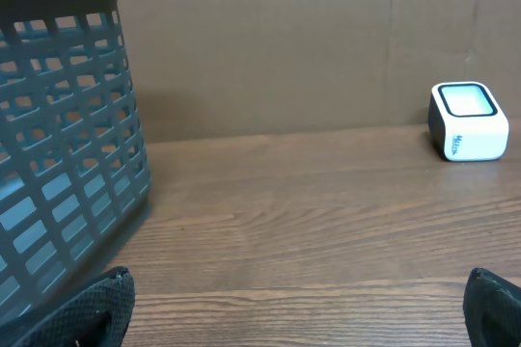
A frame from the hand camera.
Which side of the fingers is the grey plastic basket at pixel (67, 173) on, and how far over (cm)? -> left: 19.3 centimetres
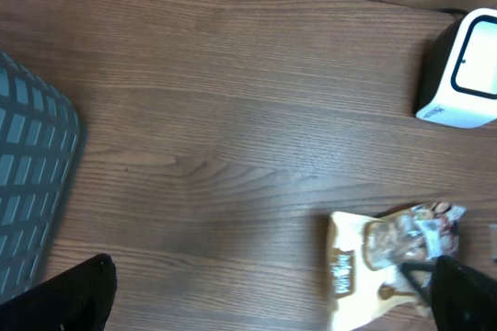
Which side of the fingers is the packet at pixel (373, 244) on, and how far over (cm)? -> right: 13.8 centimetres
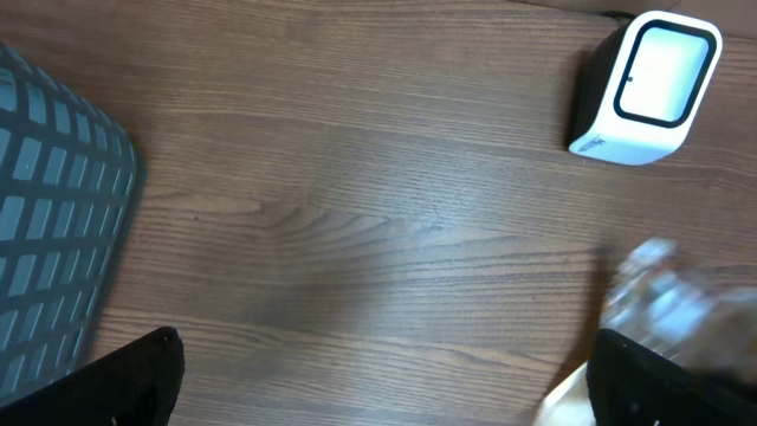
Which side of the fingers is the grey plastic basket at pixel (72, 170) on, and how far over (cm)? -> left: 21.9 centimetres
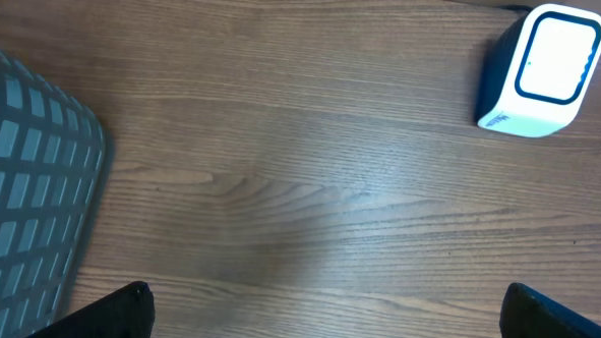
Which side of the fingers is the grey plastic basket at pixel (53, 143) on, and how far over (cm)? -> left: 22.6 centimetres
